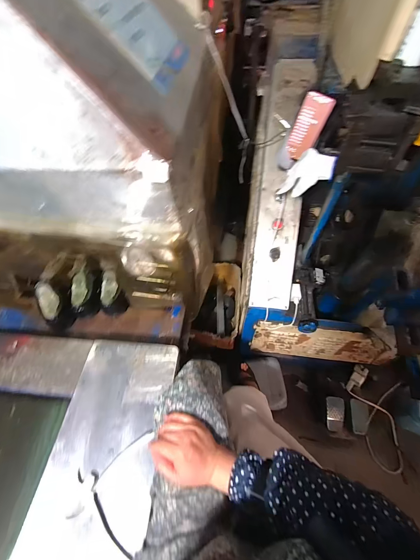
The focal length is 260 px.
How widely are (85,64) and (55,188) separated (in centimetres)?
17.4

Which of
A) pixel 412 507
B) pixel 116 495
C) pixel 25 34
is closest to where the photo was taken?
pixel 25 34

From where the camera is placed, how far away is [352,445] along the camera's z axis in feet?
3.894

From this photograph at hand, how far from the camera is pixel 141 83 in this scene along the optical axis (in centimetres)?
37.2

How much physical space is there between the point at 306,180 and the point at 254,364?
0.893 m

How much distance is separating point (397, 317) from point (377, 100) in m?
0.438

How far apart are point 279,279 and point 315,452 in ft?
2.917

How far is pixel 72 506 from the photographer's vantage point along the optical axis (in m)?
0.478

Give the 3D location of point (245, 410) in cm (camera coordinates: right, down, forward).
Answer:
(9.0, 33.2, 65.3)

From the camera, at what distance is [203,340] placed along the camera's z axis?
1.161 metres

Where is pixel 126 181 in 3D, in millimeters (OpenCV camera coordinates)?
(-125, -147, 387)

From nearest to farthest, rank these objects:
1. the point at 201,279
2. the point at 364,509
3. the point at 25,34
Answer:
the point at 25,34
the point at 364,509
the point at 201,279

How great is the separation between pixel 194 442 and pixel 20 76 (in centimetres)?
57.2

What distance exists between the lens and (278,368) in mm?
1160

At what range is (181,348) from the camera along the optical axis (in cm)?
89.6

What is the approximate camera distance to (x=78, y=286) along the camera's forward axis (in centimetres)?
74.3

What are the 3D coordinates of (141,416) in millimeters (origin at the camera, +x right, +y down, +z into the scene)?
(-149, 298, 561)

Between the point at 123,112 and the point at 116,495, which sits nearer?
the point at 123,112

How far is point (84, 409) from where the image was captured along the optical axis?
56.6 cm

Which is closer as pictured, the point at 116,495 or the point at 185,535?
the point at 185,535

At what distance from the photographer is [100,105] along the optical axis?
315mm

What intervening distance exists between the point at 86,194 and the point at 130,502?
556 millimetres

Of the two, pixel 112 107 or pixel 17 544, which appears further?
pixel 17 544
